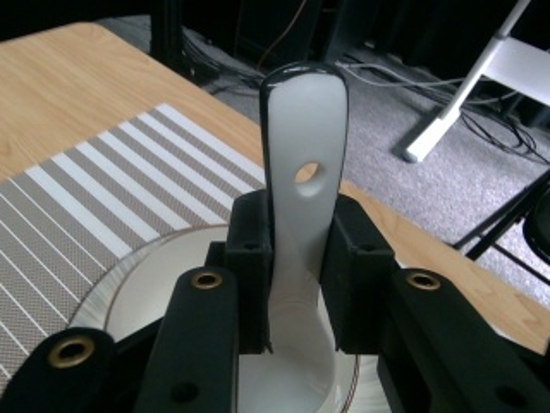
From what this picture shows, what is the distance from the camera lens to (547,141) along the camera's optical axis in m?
1.752

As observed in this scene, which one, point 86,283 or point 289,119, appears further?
point 86,283

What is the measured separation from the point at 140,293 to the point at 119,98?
0.879 ft

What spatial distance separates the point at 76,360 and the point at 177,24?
4.629ft

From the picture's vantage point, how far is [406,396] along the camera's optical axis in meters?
0.068

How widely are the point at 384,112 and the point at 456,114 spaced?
285mm

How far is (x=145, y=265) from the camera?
0.181 m

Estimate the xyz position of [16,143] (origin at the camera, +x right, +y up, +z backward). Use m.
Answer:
(-0.221, 0.054, -0.305)

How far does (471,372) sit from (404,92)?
191.8 centimetres

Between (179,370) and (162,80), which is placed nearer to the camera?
(179,370)

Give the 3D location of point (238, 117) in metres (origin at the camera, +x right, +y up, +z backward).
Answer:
(-0.040, 0.094, -0.395)

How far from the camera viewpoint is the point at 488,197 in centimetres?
140.2

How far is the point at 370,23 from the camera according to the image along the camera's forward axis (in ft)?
6.096

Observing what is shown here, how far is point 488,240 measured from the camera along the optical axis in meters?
0.755

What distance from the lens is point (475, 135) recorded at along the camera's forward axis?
166.6 centimetres

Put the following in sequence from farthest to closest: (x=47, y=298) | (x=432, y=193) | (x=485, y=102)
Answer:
1. (x=485, y=102)
2. (x=432, y=193)
3. (x=47, y=298)

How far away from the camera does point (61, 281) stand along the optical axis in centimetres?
23.9
